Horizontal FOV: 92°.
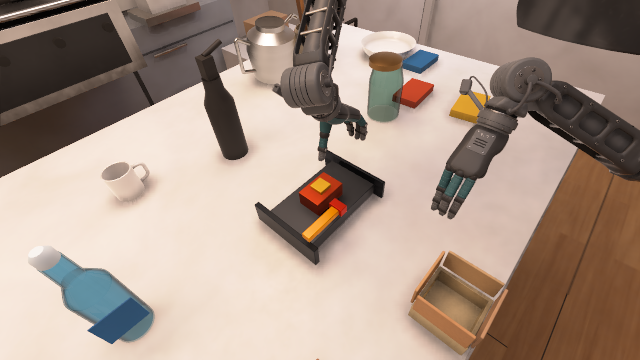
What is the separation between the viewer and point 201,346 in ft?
2.12

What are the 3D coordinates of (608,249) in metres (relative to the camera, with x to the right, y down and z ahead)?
(1.606, 0.387, 1.712)

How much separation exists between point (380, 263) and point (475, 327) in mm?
234

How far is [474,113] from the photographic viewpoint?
1.10 meters

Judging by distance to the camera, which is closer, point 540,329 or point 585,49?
point 540,329

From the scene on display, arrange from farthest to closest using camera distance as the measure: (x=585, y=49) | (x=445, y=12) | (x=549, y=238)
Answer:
1. (x=445, y=12)
2. (x=585, y=49)
3. (x=549, y=238)

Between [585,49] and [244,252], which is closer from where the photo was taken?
[244,252]

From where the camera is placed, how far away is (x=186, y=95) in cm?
135.4

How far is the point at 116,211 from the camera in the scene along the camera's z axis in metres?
0.92

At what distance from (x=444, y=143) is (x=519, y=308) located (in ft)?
3.48

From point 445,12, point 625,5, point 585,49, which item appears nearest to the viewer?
point 625,5

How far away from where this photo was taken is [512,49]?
93.34 inches

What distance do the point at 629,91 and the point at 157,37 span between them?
322.8 centimetres

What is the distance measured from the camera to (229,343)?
64.7 centimetres

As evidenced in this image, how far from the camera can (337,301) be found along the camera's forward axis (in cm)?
69.5

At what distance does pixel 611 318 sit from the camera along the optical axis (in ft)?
4.82

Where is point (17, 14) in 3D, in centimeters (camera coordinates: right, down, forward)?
(-114.5, -62.6, 116.4)

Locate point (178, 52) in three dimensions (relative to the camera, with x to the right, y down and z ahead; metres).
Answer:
(-1.062, -0.957, 2.308)

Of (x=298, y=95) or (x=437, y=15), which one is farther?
(x=437, y=15)

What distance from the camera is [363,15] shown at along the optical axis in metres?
3.00

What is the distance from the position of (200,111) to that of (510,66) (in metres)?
1.11

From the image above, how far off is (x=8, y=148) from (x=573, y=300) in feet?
10.62

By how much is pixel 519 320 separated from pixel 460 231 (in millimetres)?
1056
